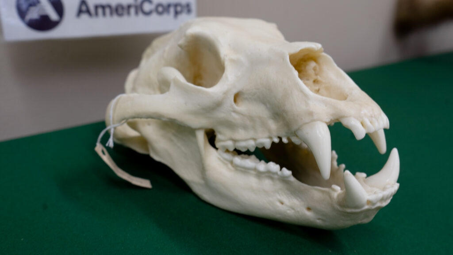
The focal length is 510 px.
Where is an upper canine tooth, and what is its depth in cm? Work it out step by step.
Location: (318, 144)
Edges: (310, 122), (329, 176)
Apparent span = sqrt((329 - 310)^2 + (176 - 122)^2) = 57 px
Actual span: about 4.3 cm
Distance = focal length * actual span / apparent span = 510 * 4.3 / 57 = 38.5 cm
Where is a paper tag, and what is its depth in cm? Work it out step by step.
Location: (119, 170)
Edges: (94, 148), (150, 188)
Apparent span = sqrt((150 - 94)^2 + (188 - 148)^2) = 69 px
Actual span: about 6.7 cm
Distance = focal length * actual span / apparent span = 510 * 6.7 / 69 = 49.5 cm
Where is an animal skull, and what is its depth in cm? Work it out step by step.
Location: (253, 115)
Edges: (135, 70), (396, 190)
Apparent span = sqrt((396 - 135)^2 + (190 - 70)^2) = 287 px
Actual span: about 24.7 cm
Distance = focal length * actual span / apparent span = 510 * 24.7 / 287 = 43.9 cm
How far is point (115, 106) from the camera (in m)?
0.496
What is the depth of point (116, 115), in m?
0.490
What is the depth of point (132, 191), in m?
0.507
